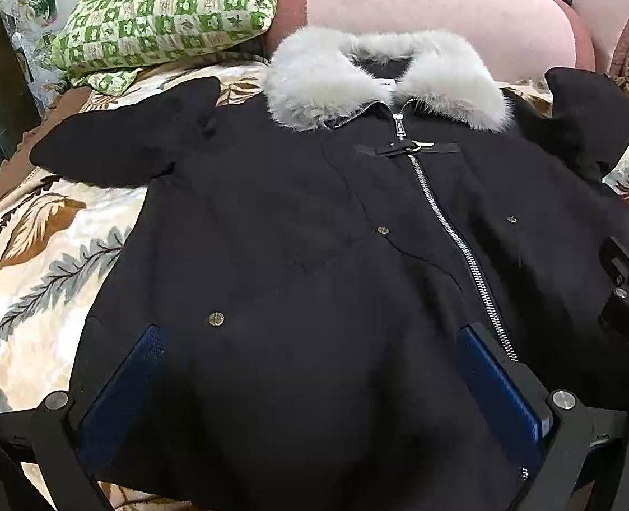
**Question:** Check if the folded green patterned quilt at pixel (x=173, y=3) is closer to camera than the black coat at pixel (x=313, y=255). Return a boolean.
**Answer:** False

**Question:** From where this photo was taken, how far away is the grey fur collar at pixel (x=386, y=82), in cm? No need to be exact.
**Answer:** 44 cm or so.

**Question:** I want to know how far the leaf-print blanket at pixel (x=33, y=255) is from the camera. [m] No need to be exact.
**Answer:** 0.29 m, roughly.

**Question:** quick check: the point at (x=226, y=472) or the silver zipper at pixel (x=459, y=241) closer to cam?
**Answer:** Looks like the point at (x=226, y=472).

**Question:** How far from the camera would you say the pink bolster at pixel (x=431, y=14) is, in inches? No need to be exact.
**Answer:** The depth is 21 in.

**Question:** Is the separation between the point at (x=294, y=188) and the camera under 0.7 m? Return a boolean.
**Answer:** True

